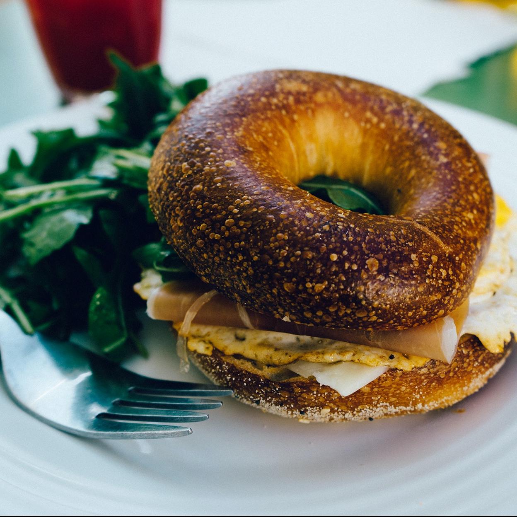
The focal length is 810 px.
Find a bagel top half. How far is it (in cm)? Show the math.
Pixel: (309, 233)
Edge pixels: (154, 155), (487, 243)
Apparent size = √((487 - 154)² + (243 - 155)²) = 344 px
Actual size ≈ 10.5 cm
Depth = focal length · actual size / apparent size = 810 · 10.5 / 344 = 24.7 cm
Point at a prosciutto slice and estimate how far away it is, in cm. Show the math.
Pixel: (240, 317)
Edge pixels: (147, 301), (457, 343)
Apparent size = √((457 - 147)² + (343 - 301)²) = 313 px
Actual size ≈ 9.7 cm
Depth = focal length · actual size / apparent size = 810 · 9.7 / 313 = 25.1 cm
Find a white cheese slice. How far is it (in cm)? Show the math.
Pixel: (339, 374)
Edge pixels: (288, 367), (384, 372)
Apparent size = √((384 - 288)² + (372 - 367)²) = 96 px
Actual size ≈ 2.9 cm
Depth = focal length · actual size / apparent size = 810 · 2.9 / 96 = 24.5 cm
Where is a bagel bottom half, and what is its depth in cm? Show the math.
Pixel: (364, 399)
Edge pixels: (214, 381), (498, 368)
Apparent size = √((498 - 214)² + (381 - 368)²) = 284 px
Actual size ≈ 8.9 cm
Depth = focal length · actual size / apparent size = 810 · 8.9 / 284 = 25.4 cm
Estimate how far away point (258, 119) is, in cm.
26.9
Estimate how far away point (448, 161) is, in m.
0.267
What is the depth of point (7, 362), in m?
0.267
